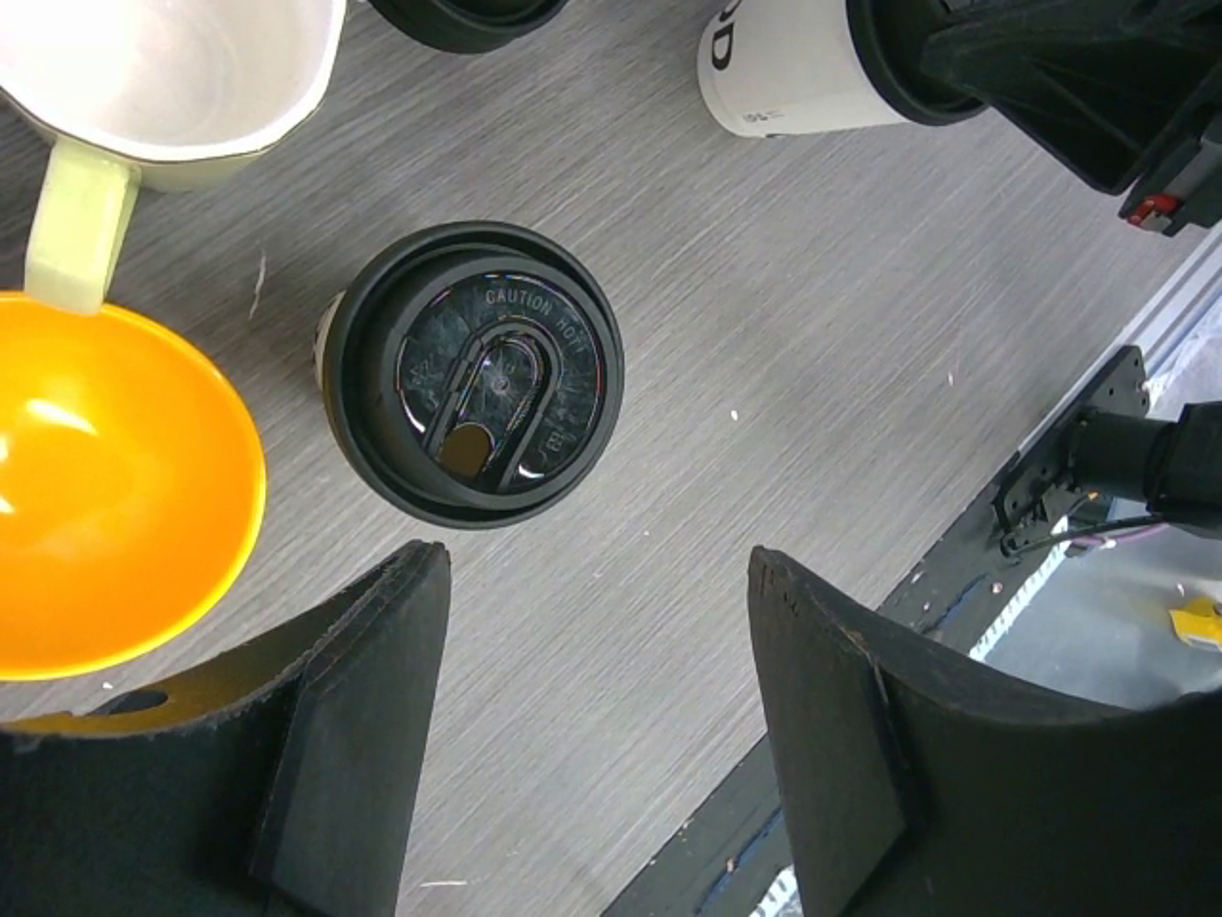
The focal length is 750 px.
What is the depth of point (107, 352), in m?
0.227
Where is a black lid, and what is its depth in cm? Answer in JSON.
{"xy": [472, 354], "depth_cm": 20.0}
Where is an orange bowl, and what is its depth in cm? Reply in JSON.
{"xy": [134, 476], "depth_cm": 24.8}
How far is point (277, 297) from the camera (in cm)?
28.3
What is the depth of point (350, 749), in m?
0.091
